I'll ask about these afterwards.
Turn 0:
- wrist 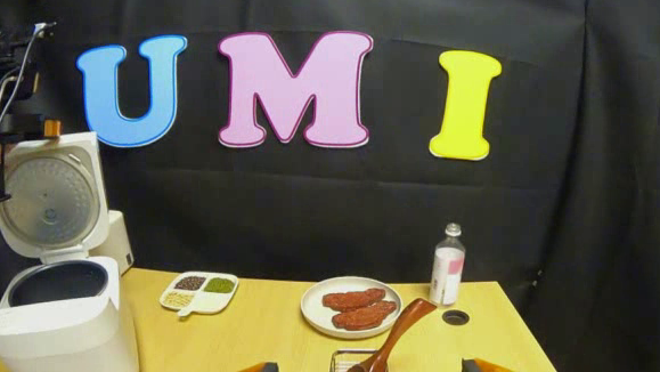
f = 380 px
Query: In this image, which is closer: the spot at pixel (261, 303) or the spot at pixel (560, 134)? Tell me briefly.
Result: Going with the spot at pixel (261, 303).
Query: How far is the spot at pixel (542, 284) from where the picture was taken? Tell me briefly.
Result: Looks like 37.5in.
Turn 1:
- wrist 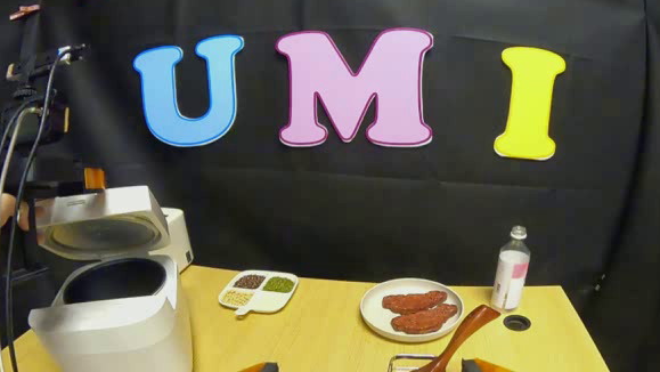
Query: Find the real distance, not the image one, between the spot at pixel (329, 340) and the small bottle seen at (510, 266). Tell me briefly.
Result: Looks like 14.5in.
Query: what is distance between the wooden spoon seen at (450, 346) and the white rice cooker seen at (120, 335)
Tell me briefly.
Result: roughly 16.9in
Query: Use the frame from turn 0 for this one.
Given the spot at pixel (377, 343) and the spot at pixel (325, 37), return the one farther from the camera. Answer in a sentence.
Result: That's the spot at pixel (325, 37).
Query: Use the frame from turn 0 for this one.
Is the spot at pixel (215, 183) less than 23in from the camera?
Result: nope
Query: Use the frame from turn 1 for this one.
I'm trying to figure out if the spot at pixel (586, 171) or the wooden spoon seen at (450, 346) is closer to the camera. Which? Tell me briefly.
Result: Looks like the wooden spoon seen at (450, 346).
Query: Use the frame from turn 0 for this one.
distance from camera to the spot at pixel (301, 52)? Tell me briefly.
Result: Around 32.0in.
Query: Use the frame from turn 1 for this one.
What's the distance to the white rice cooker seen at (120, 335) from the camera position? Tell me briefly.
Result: Roughly 15.3in from the viewpoint.
